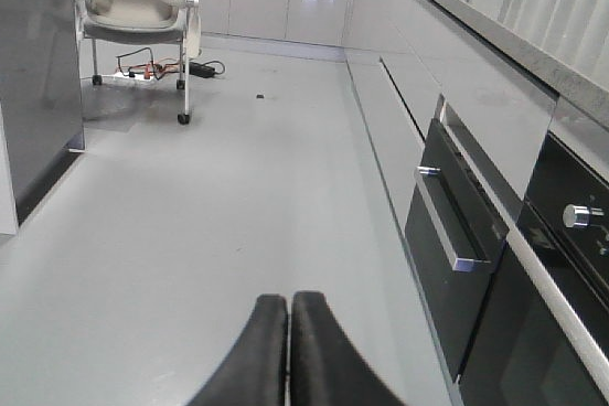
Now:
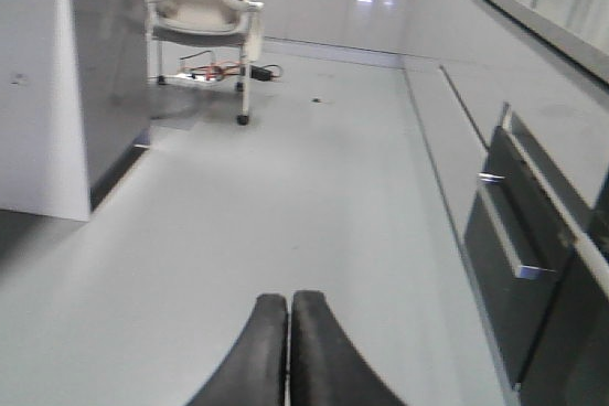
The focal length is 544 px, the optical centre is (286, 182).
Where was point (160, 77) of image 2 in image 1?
[96, 77]
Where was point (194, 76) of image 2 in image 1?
[132, 75]
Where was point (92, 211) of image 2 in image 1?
[19, 222]
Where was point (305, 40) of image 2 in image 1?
[248, 35]
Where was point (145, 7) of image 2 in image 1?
[74, 4]
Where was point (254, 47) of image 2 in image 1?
[192, 44]
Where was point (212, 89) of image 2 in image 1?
[152, 88]
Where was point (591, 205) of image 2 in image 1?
[522, 196]
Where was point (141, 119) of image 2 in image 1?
[75, 122]
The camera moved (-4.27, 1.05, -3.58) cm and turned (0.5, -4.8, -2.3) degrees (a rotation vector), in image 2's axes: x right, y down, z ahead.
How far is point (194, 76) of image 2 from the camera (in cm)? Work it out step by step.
In image 1: (132, 75)
Lens distortion: small
Without the rotation = (132, 75) rotated by (-0.5, 4.8, 2.3) degrees = (185, 77)
Disparity in x = 185 - 194 = -9 px, too small to triangulate
Depth by eye: about 322.1 cm
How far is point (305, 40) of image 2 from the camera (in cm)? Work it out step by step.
In image 1: (248, 35)
Lens distortion: small
Without the rotation = (248, 35) rotated by (-0.5, 4.8, 2.3) degrees = (299, 40)
Disparity in x = 299 - 305 = -6 px, too small to triangulate
Depth by eye: about 399.1 cm
